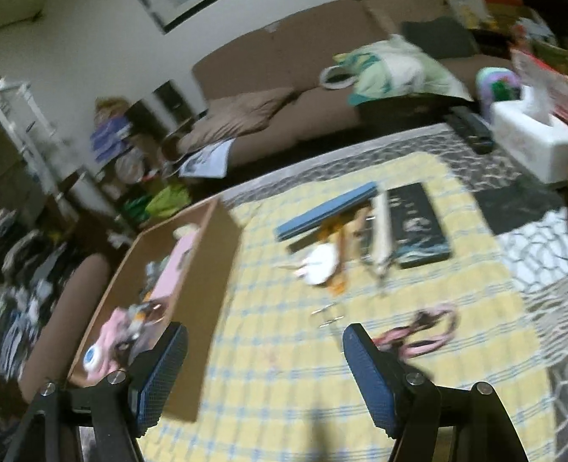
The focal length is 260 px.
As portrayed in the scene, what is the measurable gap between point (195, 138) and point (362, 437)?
1.325 metres

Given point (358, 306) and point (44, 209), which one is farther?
point (44, 209)

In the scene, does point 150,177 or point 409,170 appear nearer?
point 409,170

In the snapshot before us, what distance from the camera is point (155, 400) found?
0.064 metres

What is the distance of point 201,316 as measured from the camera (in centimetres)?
32.1

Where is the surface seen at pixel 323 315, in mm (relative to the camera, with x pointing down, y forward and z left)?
(99, 296, -47)

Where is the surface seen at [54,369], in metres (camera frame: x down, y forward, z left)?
(0.458, 0.533, 0.781)

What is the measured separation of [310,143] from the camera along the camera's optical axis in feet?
3.437

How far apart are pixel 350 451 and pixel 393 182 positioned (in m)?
0.399

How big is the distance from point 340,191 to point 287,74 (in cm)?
122.6

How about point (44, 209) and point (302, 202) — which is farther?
point (44, 209)

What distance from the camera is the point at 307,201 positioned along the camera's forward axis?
1.598 ft

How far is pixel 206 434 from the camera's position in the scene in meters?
0.222

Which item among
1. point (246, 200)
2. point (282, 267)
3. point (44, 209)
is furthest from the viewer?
point (44, 209)

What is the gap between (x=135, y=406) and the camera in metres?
0.055

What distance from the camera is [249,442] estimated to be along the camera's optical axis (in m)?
0.204

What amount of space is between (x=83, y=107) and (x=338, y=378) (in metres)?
2.399

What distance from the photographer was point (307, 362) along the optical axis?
0.846 ft

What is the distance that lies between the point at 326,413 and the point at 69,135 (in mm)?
2274

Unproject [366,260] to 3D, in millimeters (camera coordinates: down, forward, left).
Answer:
(37, 327, -108)

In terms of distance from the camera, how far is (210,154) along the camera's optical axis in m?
1.160

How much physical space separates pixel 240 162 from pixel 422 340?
1.053 m

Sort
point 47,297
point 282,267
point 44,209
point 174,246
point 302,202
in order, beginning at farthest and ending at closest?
point 44,209, point 47,297, point 174,246, point 302,202, point 282,267
